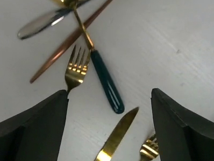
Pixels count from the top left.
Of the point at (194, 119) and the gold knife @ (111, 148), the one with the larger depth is the gold knife @ (111, 148).
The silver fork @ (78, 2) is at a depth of 24.0 centimeters.
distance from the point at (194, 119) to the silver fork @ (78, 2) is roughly 19.7 centimeters
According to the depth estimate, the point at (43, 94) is 26.8 centimeters from the camera.
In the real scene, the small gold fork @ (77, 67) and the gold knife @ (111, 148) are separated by 11.2 centimeters, point to point.
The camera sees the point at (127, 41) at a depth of 25.1 centimeters.
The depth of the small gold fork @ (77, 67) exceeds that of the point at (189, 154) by 18.4 centimeters.
